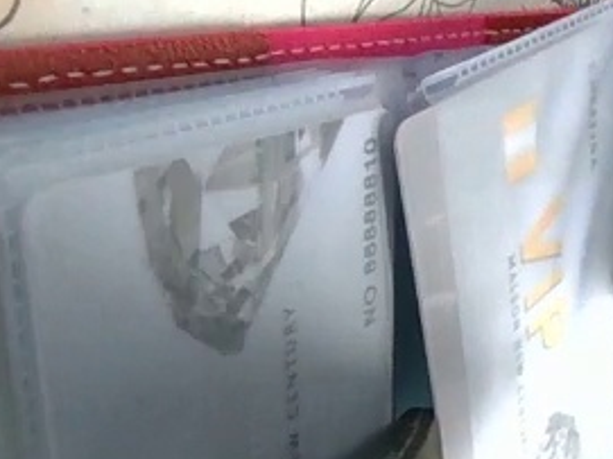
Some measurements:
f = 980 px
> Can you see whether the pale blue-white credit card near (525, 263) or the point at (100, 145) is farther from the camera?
pale blue-white credit card near (525, 263)
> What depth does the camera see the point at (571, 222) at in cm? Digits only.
16.2
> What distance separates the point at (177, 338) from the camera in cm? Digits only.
10.5
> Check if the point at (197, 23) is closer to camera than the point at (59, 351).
No
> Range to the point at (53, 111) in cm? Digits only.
10.5
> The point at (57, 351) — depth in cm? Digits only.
9.4
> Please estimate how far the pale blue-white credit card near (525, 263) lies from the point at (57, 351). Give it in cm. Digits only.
8.2
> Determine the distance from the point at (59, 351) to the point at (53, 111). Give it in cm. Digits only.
2.5
